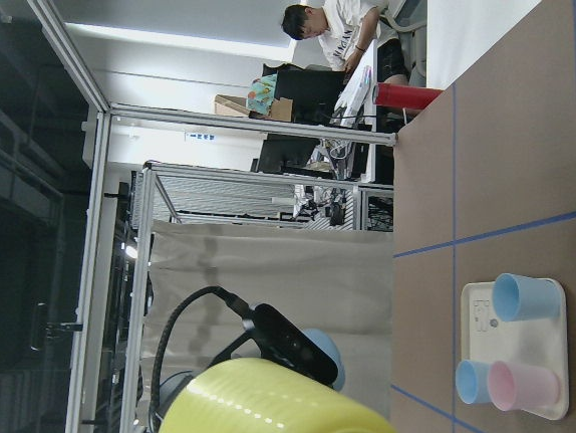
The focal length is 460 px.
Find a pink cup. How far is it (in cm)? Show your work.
Location: (519, 386)
Edge pixels: (523, 364), (523, 408)
Size in the image = 408 - 364 = 44 px
Physical size ≈ 6.6 cm
Depth = focal length · physical size / size in the image = 460 · 6.6 / 44 = 69.0 cm
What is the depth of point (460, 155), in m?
1.091
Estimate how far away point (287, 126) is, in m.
1.455
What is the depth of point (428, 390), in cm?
116.9
